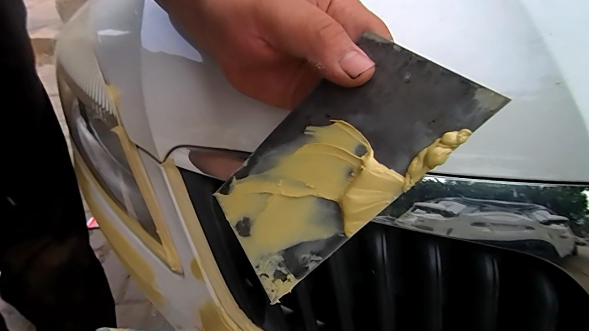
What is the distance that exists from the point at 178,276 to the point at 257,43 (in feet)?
0.963

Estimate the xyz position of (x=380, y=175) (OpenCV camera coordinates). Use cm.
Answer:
(3.9, 0.5, 14.0)

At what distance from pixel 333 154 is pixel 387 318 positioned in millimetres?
171

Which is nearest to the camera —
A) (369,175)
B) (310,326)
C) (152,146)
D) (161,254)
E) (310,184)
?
(369,175)

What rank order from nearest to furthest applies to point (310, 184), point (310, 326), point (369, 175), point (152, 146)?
point (369, 175), point (310, 184), point (310, 326), point (152, 146)

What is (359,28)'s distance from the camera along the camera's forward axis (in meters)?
0.165

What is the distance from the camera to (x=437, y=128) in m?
0.135

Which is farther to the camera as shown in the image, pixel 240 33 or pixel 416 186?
pixel 416 186

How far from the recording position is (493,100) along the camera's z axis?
127mm

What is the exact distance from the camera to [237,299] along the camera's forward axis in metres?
0.318

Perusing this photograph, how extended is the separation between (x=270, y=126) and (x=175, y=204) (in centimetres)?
13.3

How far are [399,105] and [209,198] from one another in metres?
0.201

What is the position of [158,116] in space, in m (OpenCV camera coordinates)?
(-0.132, -0.048, 0.306)

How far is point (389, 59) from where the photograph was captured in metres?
0.154

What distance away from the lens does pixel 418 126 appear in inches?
5.54

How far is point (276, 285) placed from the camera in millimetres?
164

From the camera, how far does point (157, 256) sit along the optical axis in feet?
1.223

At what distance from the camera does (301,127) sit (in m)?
0.174

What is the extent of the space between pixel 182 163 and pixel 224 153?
48mm

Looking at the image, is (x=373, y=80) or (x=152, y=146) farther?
(x=152, y=146)

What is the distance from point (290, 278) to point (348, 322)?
14.1cm

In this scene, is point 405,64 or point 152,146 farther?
point 152,146

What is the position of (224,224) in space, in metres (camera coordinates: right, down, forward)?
(-0.064, 0.054, 0.288)
